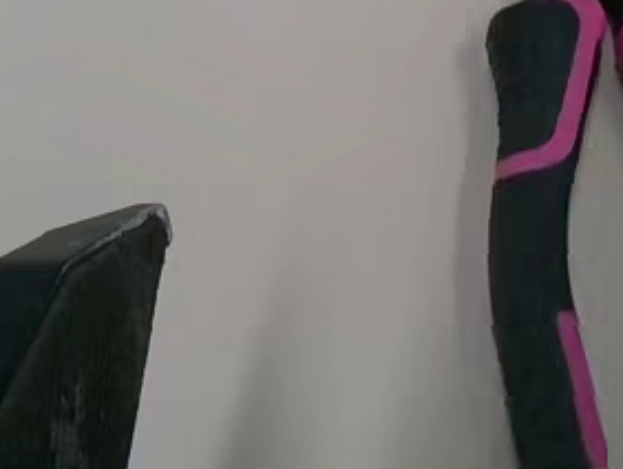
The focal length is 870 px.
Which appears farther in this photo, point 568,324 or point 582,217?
point 582,217

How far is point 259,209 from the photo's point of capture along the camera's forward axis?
0.163 meters

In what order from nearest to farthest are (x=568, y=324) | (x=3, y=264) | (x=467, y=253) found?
(x=3, y=264) → (x=568, y=324) → (x=467, y=253)

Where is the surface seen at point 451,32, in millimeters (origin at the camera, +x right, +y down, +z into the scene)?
(29, -42, 177)

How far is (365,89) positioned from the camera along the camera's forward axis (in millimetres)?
173

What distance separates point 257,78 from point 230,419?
67 millimetres

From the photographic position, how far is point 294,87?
6.82 inches

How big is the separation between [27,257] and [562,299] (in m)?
0.089

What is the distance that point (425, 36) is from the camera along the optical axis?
177mm

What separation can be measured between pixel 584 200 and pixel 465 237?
0.080 ft

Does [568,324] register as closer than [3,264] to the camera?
No

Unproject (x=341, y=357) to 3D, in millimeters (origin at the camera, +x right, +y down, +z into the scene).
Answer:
(5, 21, 152)

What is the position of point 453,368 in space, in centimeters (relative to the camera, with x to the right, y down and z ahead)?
(2.5, 2.3, 15.1)

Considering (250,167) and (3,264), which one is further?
(250,167)

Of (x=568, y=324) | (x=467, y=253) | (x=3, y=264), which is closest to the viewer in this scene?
(x=3, y=264)

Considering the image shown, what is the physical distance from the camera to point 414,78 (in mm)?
173

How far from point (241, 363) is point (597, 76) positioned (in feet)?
0.287

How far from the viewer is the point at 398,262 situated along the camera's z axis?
0.158 meters

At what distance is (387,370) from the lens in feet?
0.496

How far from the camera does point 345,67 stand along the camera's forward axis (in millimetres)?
175

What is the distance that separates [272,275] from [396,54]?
0.053 metres

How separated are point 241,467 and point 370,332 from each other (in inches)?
1.20

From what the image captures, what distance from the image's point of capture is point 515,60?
0.160 m
